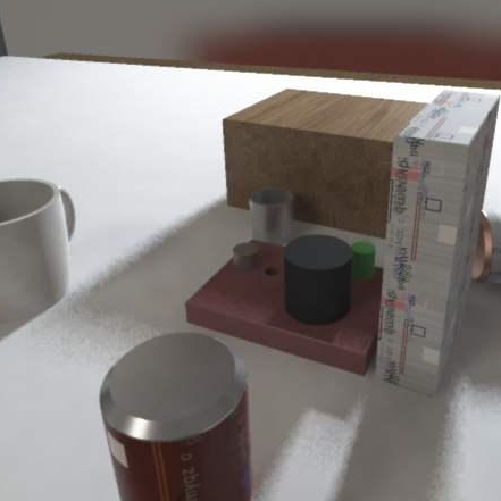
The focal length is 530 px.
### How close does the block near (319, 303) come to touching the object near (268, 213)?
about 2 cm

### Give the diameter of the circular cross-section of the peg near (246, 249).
about 2 cm

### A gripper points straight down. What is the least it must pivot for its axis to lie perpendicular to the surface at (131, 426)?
about 45 deg

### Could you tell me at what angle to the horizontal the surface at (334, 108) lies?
about 0 deg

